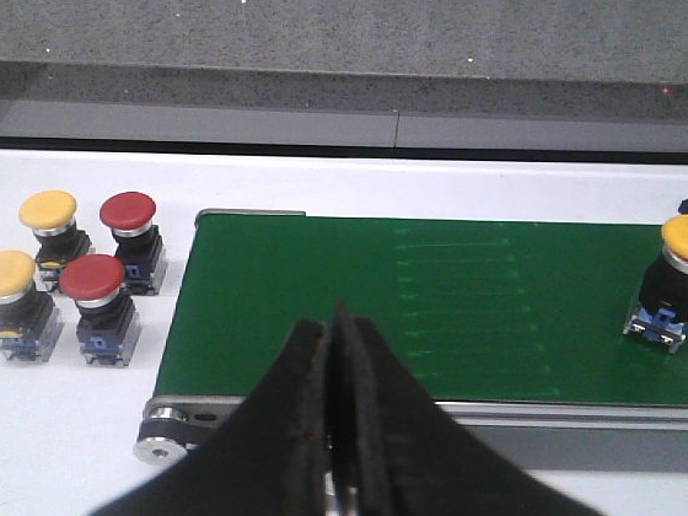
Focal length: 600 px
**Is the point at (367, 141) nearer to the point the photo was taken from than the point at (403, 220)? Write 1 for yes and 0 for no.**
0

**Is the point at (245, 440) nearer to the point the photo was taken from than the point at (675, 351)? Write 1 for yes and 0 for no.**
1

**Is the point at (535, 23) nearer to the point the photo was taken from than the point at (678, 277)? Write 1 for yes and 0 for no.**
0

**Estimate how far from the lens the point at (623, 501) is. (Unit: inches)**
15

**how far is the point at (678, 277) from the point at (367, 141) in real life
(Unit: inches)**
13

